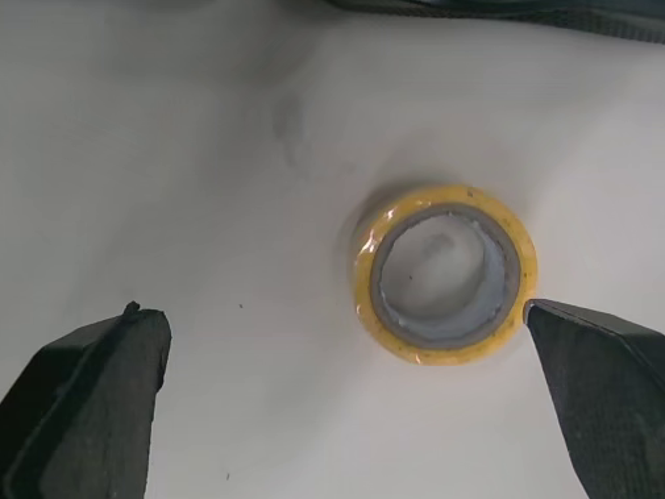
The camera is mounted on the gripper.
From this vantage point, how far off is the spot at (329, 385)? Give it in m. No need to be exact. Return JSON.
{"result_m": 0.14}
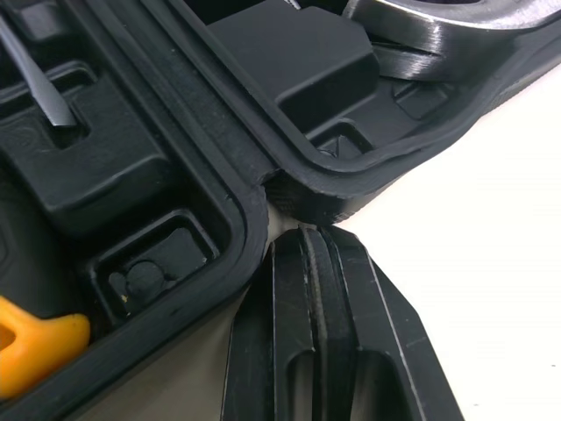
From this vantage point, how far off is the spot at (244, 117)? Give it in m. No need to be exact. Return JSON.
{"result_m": 0.08}
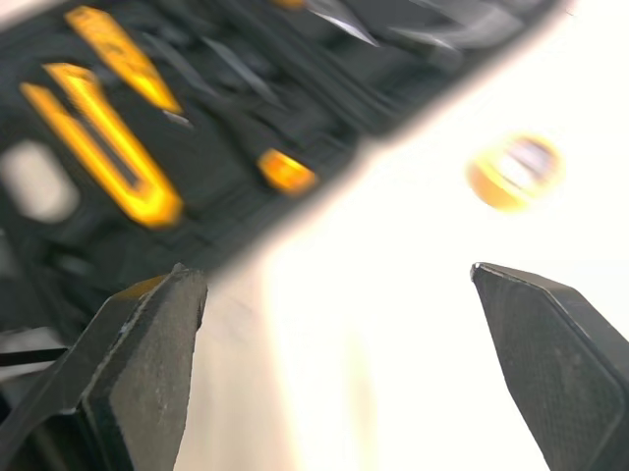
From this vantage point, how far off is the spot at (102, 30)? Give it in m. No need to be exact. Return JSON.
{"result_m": 0.26}
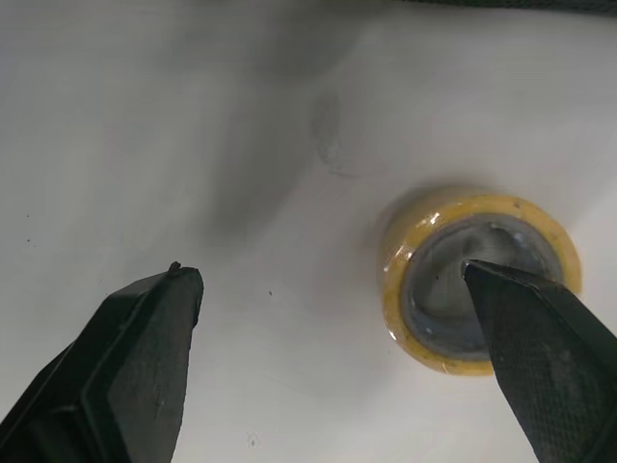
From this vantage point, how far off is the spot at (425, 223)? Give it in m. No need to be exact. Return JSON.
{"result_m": 0.08}
